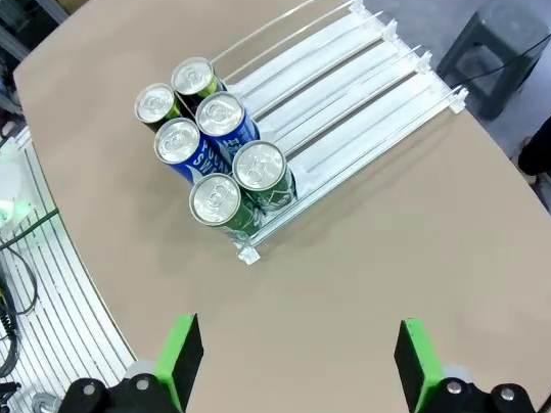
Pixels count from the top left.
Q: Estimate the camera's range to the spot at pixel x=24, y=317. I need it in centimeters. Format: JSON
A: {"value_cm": 66.3}
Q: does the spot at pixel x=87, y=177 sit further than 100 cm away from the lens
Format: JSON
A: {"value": false}
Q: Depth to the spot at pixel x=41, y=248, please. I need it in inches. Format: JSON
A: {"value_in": 27.1}
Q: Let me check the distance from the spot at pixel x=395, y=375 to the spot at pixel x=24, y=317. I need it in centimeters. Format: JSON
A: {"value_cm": 76.2}
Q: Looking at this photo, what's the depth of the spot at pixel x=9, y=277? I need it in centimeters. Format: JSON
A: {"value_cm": 69.3}
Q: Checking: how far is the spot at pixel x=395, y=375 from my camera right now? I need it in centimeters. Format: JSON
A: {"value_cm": 41.8}
